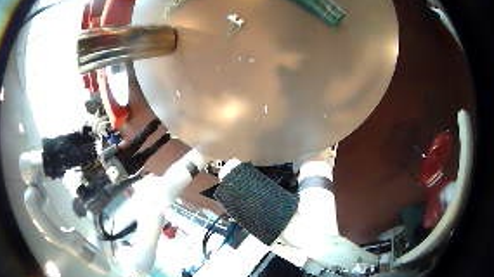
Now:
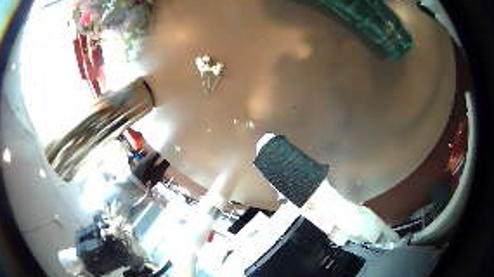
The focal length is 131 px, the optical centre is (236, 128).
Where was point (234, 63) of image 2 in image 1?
[251, 20]
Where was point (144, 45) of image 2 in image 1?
[186, 4]
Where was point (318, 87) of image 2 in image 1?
[293, 37]
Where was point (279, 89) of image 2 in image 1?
[273, 36]
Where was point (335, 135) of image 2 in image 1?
[304, 68]
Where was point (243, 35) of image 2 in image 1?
[259, 7]
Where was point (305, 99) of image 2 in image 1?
[287, 43]
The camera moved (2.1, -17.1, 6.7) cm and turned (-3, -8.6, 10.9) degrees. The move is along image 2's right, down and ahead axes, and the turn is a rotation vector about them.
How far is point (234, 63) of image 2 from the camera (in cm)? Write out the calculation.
Same point in image 1: (251, 20)
Lens distortion: too large to triangulate
Estimated depth ≈ 14.8 cm
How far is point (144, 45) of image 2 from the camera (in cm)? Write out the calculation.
Same point in image 1: (186, 4)
Lens distortion: too large to triangulate
Estimated depth ≈ 19.4 cm
